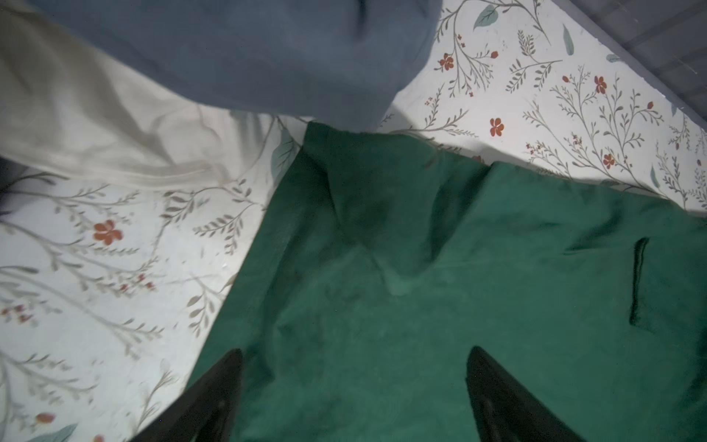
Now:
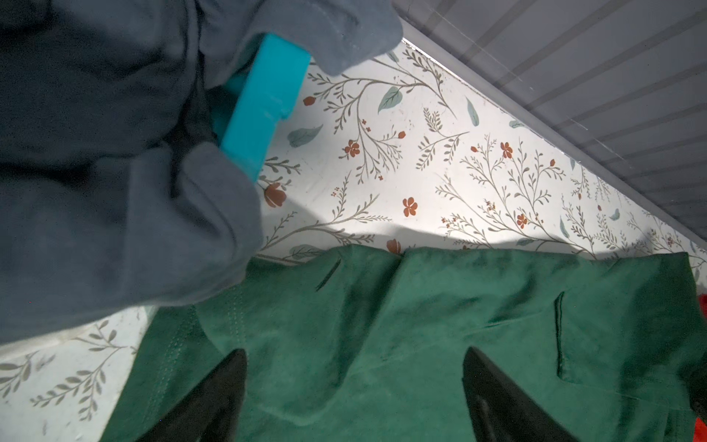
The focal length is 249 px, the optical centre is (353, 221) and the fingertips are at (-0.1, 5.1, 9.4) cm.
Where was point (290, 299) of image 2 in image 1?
[407, 164]
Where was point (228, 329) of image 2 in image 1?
[351, 184]
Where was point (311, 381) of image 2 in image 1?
[411, 250]
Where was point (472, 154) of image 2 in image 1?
[563, 84]
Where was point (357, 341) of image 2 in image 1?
[449, 228]
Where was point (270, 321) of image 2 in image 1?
[389, 179]
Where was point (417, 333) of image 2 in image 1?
[498, 242]
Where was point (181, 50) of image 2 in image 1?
out of view
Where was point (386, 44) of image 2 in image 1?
out of view
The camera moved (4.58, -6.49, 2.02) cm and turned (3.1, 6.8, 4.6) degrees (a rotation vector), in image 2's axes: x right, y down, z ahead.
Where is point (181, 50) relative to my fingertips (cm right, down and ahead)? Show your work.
Same point in image 1: out of view, so can't triangulate
Depth ≈ 13.4 cm
Right of the camera ≈ -9.3 cm
Down from the camera ≈ -8.7 cm
Offset = (right, down, depth) - fingertips = (-9.3, -8.7, 13.4) - (-0.1, 5.1, 9.4) = (-9.2, -13.8, 4.0) cm
Would closing now pinch that exact spot? no
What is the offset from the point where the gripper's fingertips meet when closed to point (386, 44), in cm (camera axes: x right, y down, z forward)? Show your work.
Same point in image 1: out of view, so can't triangulate
Depth ≈ 11.3 cm
Right of the camera ≈ 1.5 cm
Down from the camera ≈ -7.5 cm
Offset = (right, down, depth) - fingertips = (1.5, -7.5, 11.3) - (-0.1, 5.1, 9.4) = (1.6, -12.6, 1.9) cm
Would closing now pinch that exact spot? no
